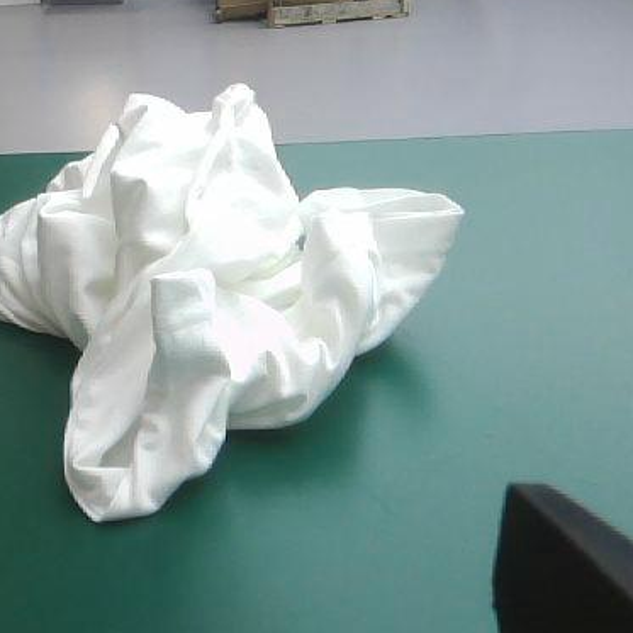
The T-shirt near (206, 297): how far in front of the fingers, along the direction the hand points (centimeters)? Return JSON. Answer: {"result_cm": 20.2}
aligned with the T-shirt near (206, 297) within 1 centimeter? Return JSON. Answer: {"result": false}
